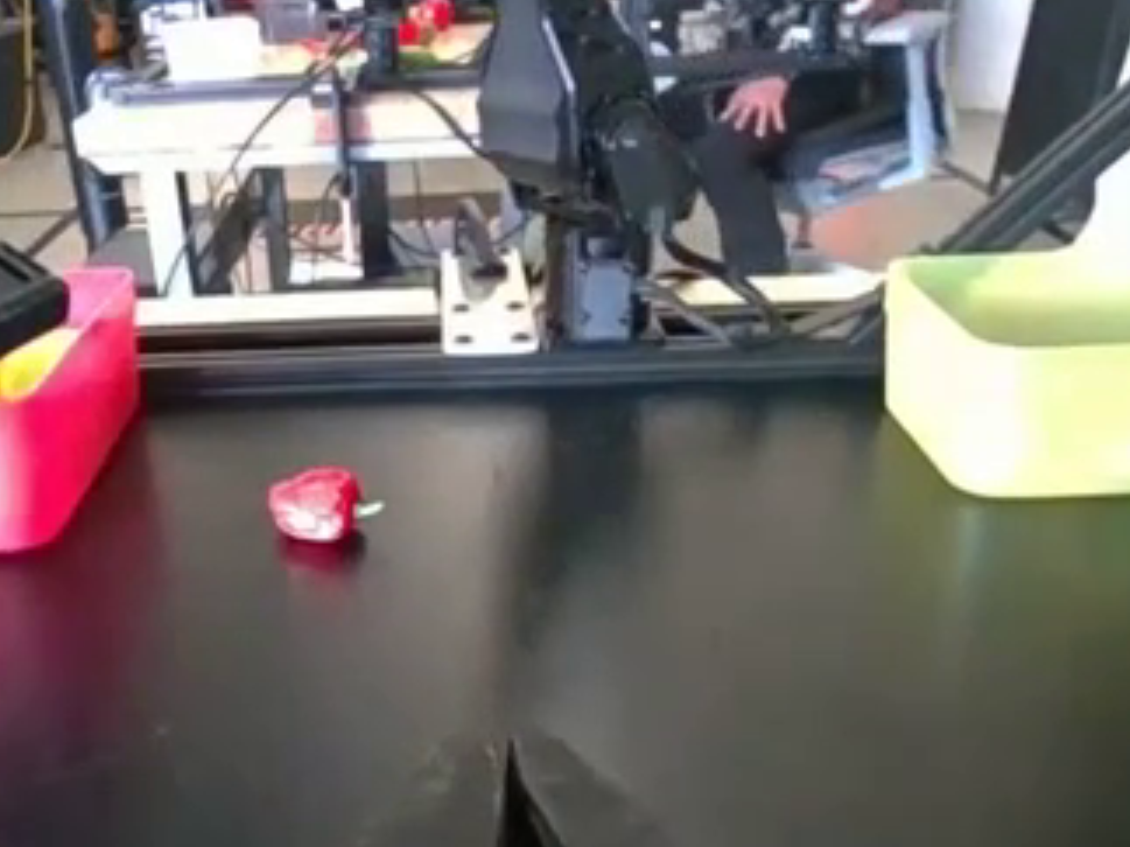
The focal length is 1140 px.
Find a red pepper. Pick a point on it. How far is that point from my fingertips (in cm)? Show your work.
Where the fingertips would meet: pixel (511, 792), depth: about 11.0 cm
Red pepper: pixel (316, 509), depth: about 45.6 cm
Ahead = object depth - fingertip depth = 45.6 - 11.0 = 34.6 cm
Right of the fingertips: about -4.6 cm
Down from the fingertips: about -5.3 cm
Total distance = sqrt(ahead^2 + right^2 + down^2) = sqrt(34.6^2 + (-4.6)^2 + (-5.3)^2) = 35.3 cm
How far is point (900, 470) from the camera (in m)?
0.49
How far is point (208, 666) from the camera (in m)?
0.39
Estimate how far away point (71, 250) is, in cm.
368.8
